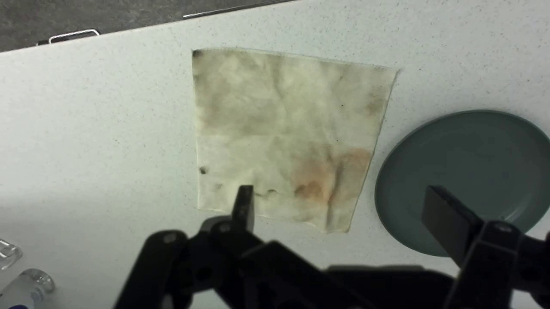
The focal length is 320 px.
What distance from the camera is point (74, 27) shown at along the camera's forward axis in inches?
51.23

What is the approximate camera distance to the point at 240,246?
4.10 inches

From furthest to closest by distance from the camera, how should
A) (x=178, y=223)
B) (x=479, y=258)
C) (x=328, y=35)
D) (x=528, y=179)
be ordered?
(x=178, y=223), (x=528, y=179), (x=328, y=35), (x=479, y=258)

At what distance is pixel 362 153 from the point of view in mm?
491

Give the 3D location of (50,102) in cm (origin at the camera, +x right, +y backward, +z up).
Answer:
(-36.8, -51.2, 8.5)

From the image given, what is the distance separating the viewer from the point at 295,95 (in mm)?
465

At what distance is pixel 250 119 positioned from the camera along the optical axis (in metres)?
0.487

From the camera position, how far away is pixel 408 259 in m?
0.572

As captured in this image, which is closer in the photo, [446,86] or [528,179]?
[446,86]

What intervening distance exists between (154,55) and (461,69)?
1.416 feet

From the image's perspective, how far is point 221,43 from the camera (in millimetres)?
447

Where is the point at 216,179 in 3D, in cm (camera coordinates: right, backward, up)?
(-10.3, -54.3, -4.2)

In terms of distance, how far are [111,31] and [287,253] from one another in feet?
4.827

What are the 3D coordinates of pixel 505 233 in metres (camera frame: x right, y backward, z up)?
(0.081, -0.111, -0.028)

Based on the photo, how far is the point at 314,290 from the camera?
7.8 centimetres

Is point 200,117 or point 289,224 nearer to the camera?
point 200,117

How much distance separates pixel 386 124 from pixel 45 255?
723 mm

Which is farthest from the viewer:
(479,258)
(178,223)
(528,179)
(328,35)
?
(178,223)

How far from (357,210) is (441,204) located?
408 mm

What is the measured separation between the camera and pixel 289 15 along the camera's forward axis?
0.422 metres

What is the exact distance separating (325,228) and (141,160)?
0.342m

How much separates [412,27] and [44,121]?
58.8 cm

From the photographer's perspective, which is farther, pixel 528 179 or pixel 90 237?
pixel 90 237
